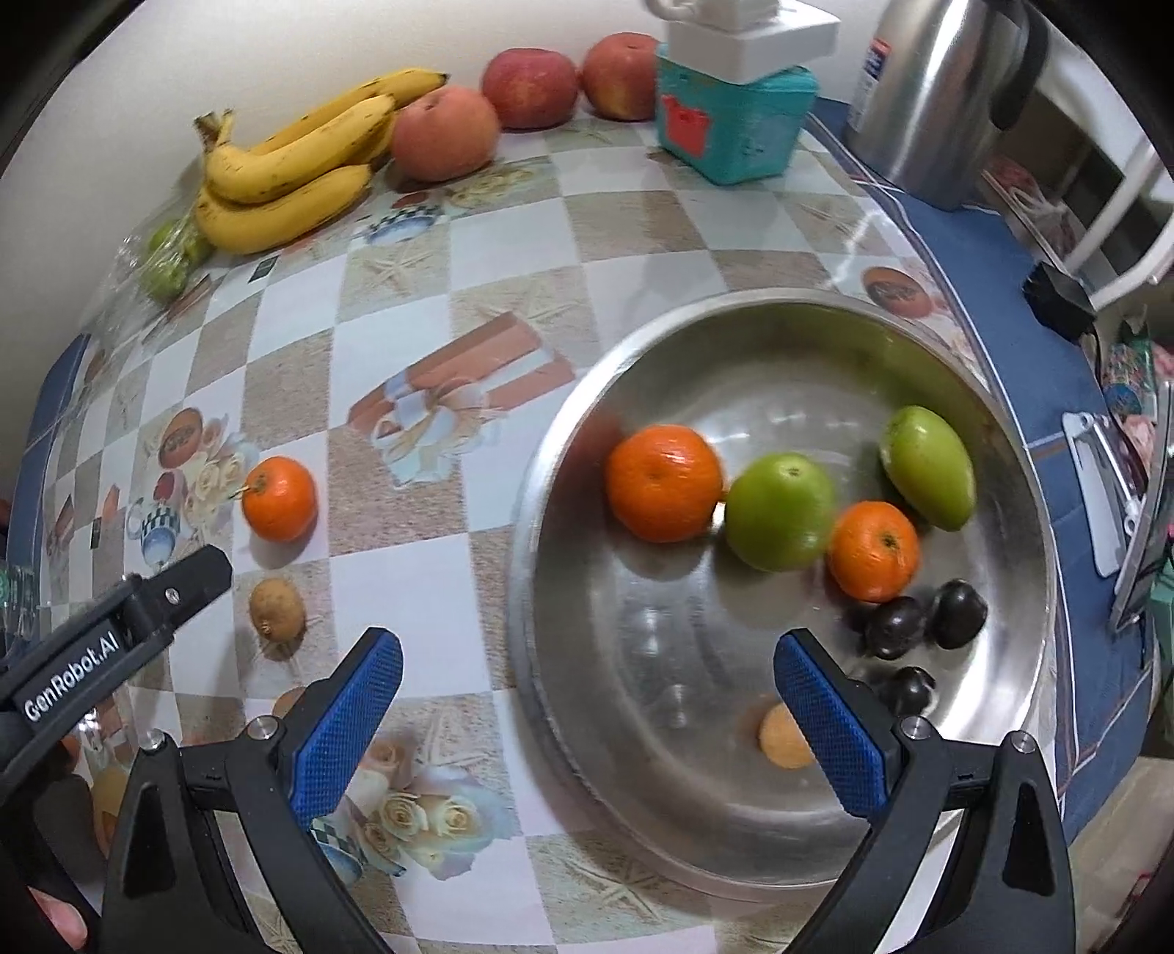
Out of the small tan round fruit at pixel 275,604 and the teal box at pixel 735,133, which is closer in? the small tan round fruit
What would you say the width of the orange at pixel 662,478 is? roughly 0.038 meters
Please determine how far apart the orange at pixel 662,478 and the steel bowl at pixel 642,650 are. roughly 0.061 meters
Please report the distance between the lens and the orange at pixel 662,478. roughly 0.135 meters
